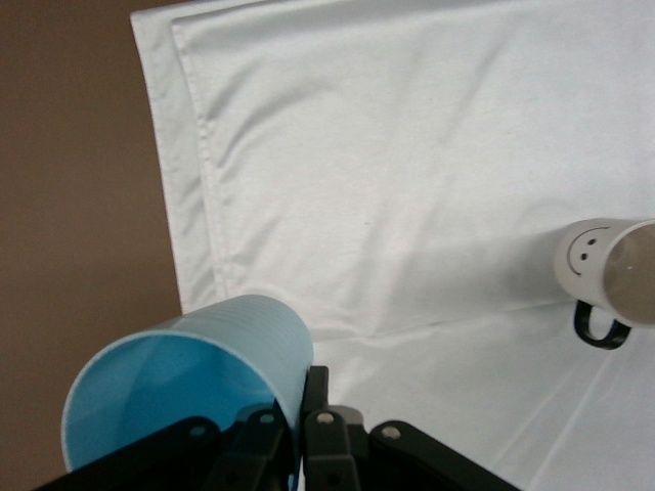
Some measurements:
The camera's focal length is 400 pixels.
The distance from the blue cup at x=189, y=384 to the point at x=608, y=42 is 475 millimetres.
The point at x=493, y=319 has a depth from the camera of 427 millimetres.
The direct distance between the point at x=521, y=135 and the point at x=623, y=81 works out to 109 millimetres.
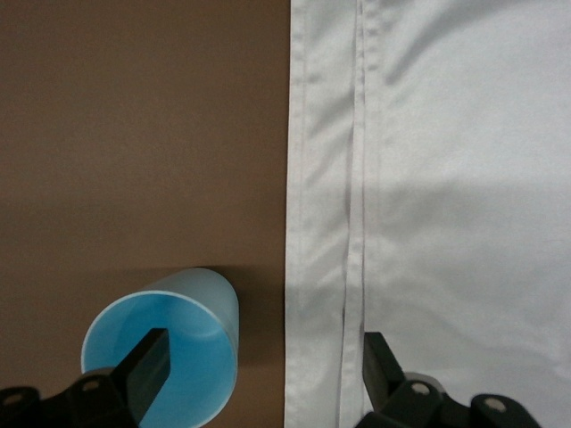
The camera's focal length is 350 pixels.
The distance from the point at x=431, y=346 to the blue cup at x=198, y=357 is 167 millimetres.
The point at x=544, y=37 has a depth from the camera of 229 millimetres.
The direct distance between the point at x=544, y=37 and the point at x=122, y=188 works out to 303 millimetres.
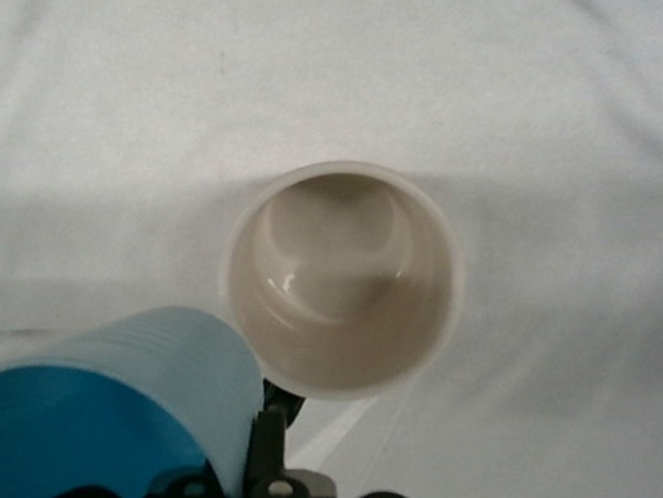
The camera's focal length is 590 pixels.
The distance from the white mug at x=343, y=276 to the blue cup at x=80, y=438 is 165 millimetres.
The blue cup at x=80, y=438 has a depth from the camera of 172 millimetres.
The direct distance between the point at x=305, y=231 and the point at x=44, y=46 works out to 164 millimetres.
